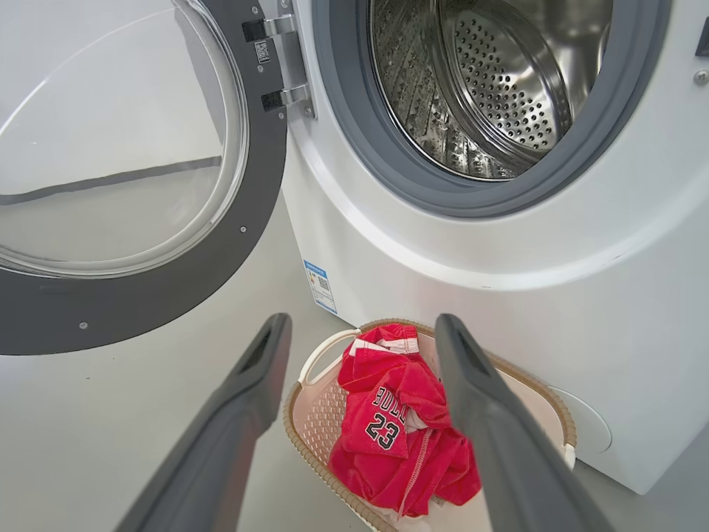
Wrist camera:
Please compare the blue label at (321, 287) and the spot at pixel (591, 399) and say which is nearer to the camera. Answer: The spot at pixel (591, 399)
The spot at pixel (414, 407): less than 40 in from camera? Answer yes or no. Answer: Yes
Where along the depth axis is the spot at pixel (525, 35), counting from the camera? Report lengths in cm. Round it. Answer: 62 cm
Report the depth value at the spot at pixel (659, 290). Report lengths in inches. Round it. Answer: 11 in
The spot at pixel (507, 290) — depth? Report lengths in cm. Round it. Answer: 40 cm
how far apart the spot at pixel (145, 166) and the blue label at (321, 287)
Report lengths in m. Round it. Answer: 0.38 m
